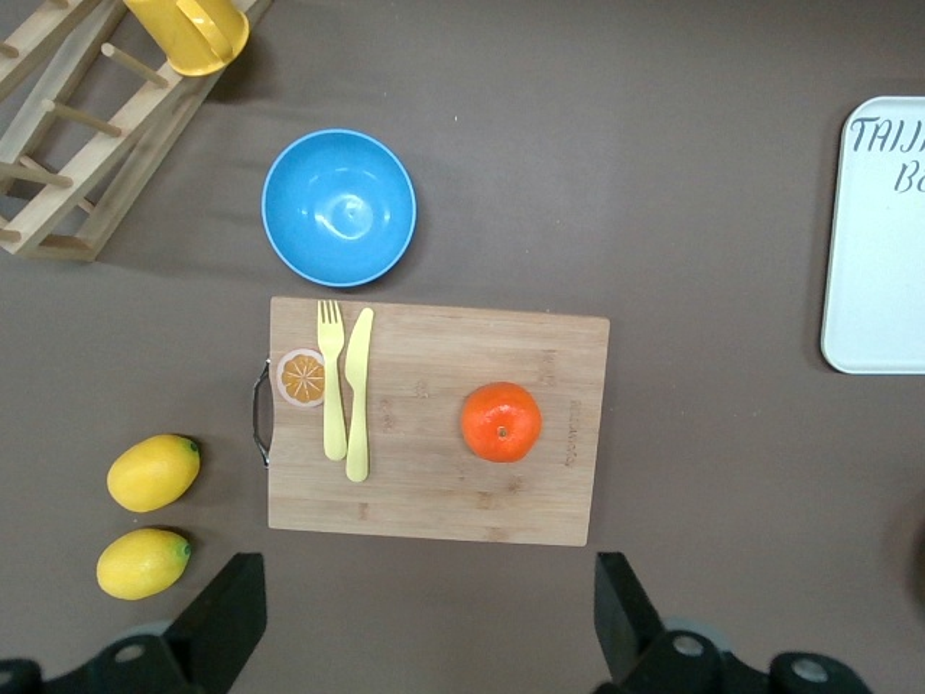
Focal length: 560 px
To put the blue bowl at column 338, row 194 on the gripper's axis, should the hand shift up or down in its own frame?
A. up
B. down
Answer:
A.
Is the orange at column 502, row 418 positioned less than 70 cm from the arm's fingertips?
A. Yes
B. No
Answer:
A.
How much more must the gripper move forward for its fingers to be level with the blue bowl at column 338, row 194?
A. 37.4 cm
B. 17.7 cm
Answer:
A.
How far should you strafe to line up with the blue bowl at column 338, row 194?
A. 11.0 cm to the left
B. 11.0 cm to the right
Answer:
A.
